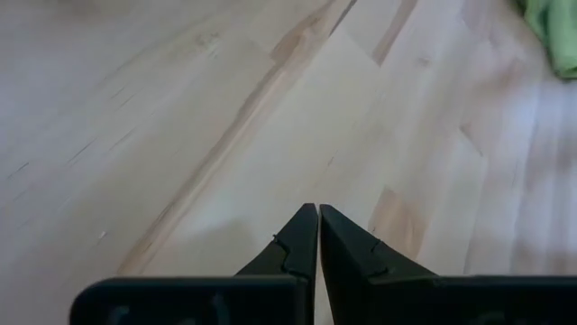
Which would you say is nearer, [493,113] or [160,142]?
[160,142]

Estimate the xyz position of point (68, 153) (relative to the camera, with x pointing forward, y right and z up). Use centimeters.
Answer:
(11.8, -9.1, 0.5)

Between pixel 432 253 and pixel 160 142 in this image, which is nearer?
pixel 160 142

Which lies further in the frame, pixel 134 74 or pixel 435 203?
pixel 435 203

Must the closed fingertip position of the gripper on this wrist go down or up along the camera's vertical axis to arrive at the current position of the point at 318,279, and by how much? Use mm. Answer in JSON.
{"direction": "down", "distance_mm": 41}

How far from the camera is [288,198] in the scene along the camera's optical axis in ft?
0.517

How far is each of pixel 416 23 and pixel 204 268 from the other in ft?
0.827

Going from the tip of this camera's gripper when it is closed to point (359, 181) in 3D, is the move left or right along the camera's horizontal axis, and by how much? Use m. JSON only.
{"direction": "right", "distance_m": 0.032}

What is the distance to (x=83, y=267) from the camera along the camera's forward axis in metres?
0.112

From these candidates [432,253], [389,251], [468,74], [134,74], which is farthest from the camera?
[468,74]

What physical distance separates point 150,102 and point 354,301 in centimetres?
12.4

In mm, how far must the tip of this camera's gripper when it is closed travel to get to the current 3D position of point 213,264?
57

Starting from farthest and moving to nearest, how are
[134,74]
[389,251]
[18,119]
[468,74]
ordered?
[468,74]
[134,74]
[18,119]
[389,251]

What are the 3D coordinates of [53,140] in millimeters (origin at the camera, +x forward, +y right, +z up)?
(117, -97, 10)

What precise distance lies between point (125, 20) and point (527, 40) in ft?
1.369

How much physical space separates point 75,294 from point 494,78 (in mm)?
360

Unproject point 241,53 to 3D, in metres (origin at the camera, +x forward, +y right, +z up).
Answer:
(0.166, -0.028, 0.064)

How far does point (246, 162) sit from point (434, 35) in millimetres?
215

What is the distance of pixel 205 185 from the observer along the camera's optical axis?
14.0 centimetres

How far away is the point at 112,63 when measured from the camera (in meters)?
0.134

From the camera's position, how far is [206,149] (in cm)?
14.4

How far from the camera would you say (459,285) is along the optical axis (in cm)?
3.5

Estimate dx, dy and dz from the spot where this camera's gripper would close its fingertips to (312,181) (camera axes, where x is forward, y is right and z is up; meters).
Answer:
(0.057, 0.002, 0.010)

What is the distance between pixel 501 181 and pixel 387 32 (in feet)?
0.528

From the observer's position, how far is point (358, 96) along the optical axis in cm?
19.8

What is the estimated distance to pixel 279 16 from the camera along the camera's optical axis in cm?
18.4

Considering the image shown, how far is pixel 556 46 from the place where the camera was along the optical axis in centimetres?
34.6
